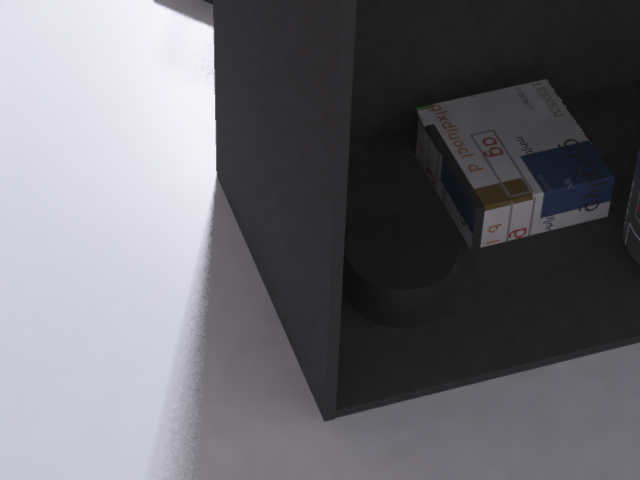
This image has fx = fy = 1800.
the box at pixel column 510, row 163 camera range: 86 cm.
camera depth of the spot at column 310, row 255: 75 cm.
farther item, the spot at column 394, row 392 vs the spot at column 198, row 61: The spot at column 198, row 61.
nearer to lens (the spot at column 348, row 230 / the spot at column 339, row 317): The spot at column 339, row 317.
